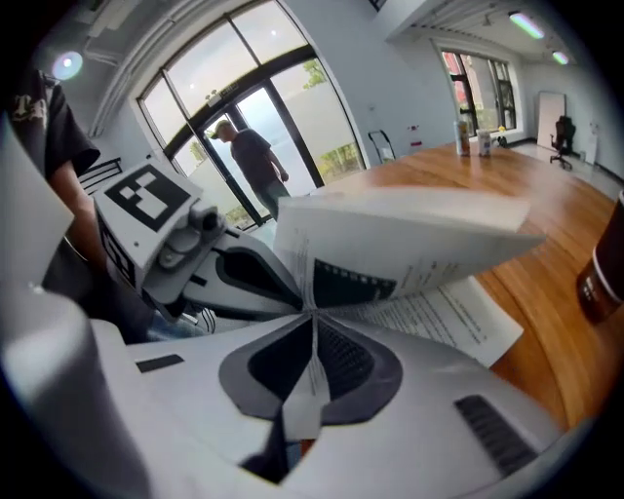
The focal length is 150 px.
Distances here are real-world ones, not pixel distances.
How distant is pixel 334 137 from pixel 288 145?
34.51 inches

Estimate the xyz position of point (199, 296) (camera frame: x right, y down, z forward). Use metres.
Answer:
(-0.084, 0.039, 0.088)

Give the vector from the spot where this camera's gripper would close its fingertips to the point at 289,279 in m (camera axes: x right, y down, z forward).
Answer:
(-0.020, -0.016, 0.041)

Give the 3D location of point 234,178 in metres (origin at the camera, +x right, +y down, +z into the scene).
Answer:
(-1.662, -1.336, 2.670)

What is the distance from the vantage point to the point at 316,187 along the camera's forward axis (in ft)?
9.554

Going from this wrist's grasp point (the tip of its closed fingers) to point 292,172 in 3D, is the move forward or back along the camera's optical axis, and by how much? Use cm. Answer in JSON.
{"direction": "forward", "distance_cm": 260.7}

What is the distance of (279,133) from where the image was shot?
2270 mm

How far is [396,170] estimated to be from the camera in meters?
0.537

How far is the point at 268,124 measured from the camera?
216.3 centimetres

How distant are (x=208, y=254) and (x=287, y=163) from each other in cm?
297.0

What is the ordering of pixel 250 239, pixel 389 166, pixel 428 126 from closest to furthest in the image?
pixel 250 239 → pixel 389 166 → pixel 428 126

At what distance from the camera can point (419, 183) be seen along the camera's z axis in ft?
1.259

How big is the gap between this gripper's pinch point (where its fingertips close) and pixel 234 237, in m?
0.104

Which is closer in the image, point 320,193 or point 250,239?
point 250,239

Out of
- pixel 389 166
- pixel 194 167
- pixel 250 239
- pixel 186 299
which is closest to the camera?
pixel 186 299

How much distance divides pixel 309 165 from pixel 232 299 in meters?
2.924

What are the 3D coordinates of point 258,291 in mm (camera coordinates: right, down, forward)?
(-48, 42, 119)

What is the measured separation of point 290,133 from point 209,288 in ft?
9.718

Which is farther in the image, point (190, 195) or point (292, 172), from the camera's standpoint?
point (292, 172)

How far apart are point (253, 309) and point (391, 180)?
0.569 m

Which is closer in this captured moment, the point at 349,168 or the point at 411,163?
the point at 411,163

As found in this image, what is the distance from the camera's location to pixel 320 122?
219.4 cm

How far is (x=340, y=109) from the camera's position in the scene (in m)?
2.065

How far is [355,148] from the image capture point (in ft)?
8.146

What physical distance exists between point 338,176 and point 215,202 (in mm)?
2752

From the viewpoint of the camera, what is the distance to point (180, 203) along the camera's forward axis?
9.0 cm

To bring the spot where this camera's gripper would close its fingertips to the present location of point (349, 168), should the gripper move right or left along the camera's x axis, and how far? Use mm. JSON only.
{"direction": "right", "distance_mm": 692}
